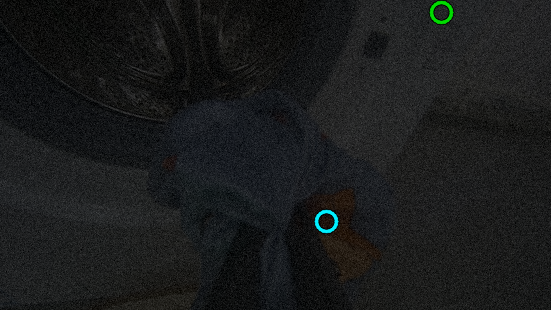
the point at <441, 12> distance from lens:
22 centimeters.
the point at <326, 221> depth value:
10 centimeters.
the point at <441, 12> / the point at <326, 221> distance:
23 centimeters.
